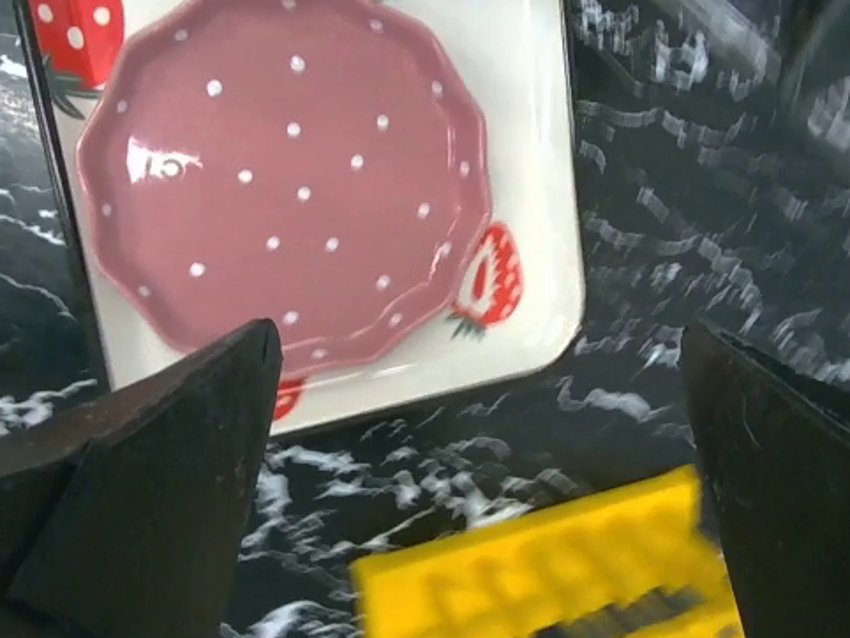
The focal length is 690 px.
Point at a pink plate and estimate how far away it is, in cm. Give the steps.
Pixel: (284, 141)
Edge pixels: (107, 92), (464, 263)
Span in pixels = √((464 - 107)² + (263 - 92)²) = 396 px
True span ≈ 18.8 cm
Depth = focal length × true span / span in pixels = 690 × 18.8 / 396 = 32.8 cm
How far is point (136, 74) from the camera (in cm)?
31.0
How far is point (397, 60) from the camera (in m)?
0.356
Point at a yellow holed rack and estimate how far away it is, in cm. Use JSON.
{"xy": [586, 564], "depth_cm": 44.4}
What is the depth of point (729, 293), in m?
0.478
